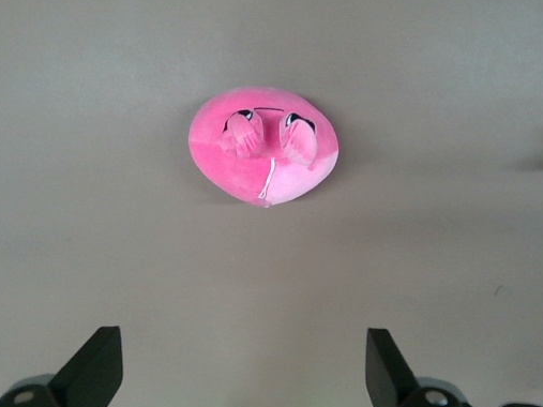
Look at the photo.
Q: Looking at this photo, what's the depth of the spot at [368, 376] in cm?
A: 15.2 cm, roughly.
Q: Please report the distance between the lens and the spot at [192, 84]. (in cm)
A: About 59.1 cm from the camera.
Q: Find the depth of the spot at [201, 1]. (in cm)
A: That's 56.6 cm.
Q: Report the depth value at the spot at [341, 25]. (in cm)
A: I'd estimate 56.6 cm.
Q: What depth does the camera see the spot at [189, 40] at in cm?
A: Close to 57.8 cm.
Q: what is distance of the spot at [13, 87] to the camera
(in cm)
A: I'd say 60.1 cm.
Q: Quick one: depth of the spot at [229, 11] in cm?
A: The spot at [229, 11] sits about 56.8 cm away.
